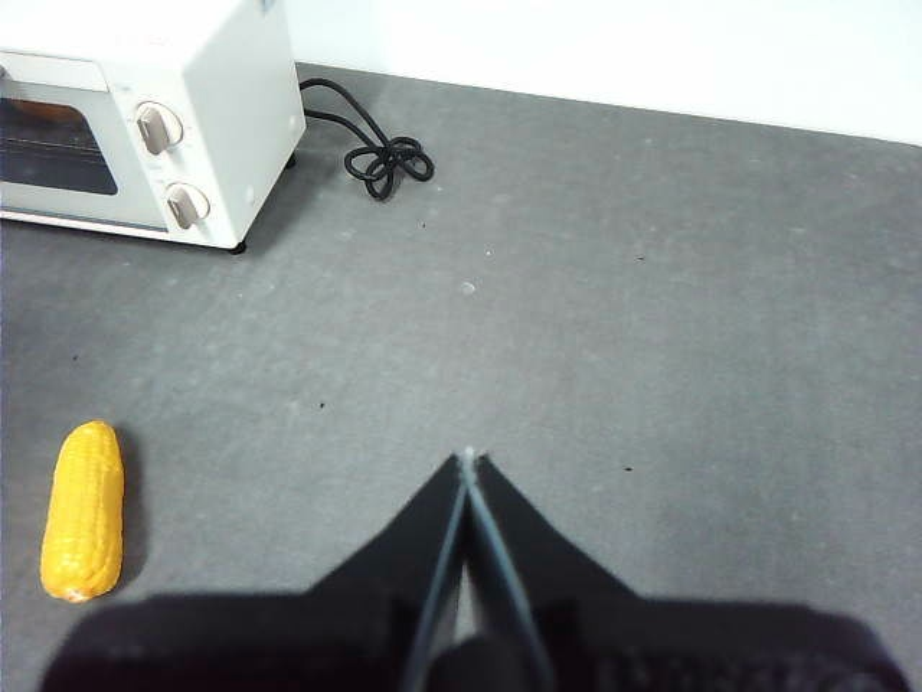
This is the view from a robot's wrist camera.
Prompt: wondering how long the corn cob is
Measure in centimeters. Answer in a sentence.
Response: It measures roughly 12.2 cm.

